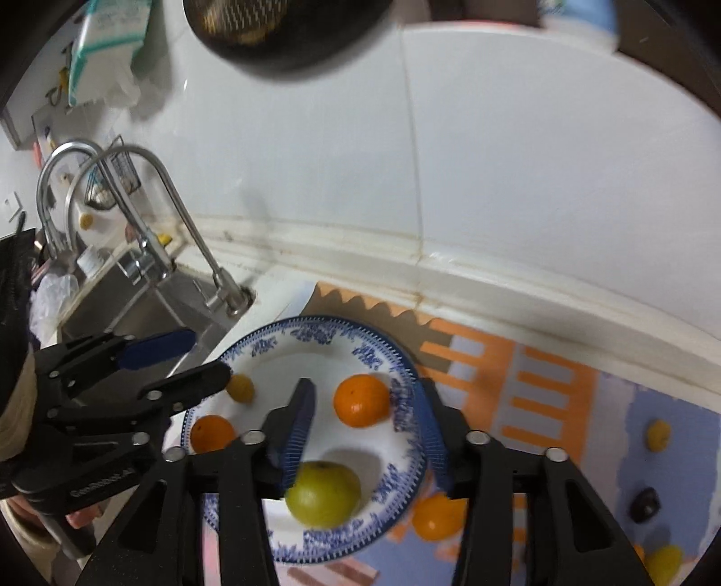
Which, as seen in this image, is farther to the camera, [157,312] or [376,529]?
[157,312]

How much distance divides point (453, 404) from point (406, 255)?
0.141m

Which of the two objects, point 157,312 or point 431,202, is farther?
point 157,312

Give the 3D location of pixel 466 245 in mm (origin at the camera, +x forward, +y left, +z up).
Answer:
(225, -88, 56)

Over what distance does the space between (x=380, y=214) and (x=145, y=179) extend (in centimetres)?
57.2

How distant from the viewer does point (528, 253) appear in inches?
7.72

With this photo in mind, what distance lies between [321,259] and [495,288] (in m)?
0.192

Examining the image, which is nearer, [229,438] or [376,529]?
[376,529]

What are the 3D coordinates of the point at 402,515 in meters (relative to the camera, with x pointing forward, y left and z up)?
(0.139, -0.024, -0.128)

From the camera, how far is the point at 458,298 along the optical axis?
0.253 metres

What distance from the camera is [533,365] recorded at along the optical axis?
0.659 feet

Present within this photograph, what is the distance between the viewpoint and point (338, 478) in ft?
0.453

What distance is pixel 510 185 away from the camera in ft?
0.542

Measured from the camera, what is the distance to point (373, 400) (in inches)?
7.09

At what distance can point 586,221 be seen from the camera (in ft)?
0.483

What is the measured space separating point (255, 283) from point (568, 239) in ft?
1.150

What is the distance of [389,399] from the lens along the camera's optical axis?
0.185 m
